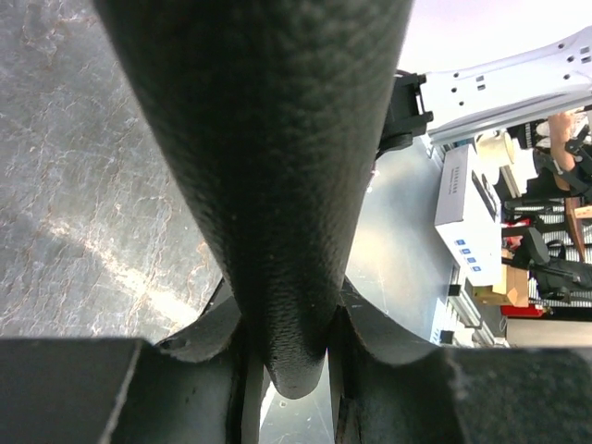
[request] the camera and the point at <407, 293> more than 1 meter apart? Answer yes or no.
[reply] no
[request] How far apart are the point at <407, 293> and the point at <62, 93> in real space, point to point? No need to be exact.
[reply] 0.59 meters
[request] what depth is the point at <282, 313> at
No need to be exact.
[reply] 0.08 meters
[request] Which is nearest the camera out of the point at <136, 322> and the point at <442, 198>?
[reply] the point at <136, 322>
